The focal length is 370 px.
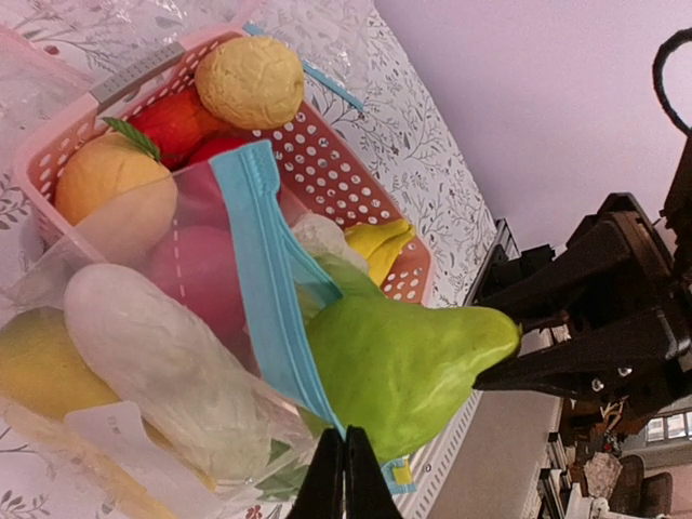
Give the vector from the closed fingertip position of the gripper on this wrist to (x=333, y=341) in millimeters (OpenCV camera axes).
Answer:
(-3, -22, 31)

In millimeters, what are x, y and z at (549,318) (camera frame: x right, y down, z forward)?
(99, 30, 156)

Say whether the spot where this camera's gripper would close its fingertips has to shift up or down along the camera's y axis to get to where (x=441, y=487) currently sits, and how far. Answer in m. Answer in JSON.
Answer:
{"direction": "down", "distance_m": 0.250}

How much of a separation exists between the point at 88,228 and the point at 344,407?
5.72 inches

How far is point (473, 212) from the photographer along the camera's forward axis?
2.258ft

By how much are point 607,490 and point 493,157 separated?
1479mm

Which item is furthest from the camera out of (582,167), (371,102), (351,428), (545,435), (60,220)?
(545,435)

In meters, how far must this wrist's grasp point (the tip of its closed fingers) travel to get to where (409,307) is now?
0.06

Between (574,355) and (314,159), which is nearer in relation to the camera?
(574,355)

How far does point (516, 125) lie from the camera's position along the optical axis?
0.70 metres

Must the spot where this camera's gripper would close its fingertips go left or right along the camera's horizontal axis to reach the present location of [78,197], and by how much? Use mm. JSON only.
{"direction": "left", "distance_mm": 139}

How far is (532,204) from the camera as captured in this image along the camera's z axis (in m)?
0.77

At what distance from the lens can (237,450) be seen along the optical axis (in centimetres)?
12.5

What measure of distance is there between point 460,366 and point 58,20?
39.2 cm

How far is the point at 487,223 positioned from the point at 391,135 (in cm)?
31.9

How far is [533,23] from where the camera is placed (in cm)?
56.6

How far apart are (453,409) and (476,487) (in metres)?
0.48

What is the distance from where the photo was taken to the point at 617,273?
13.2 cm

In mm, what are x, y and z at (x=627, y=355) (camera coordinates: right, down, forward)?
(105, 37, 105)

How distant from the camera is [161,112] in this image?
0.22 metres

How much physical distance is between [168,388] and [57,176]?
0.489 ft

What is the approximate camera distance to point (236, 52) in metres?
0.21

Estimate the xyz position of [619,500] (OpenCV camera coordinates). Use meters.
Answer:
(1.226, 1.088, 1.059)

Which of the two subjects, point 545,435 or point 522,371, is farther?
point 545,435

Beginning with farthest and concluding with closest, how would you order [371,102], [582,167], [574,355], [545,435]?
1. [545,435]
2. [582,167]
3. [371,102]
4. [574,355]

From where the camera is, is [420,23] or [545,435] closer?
[420,23]

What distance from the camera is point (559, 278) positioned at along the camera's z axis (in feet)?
0.43
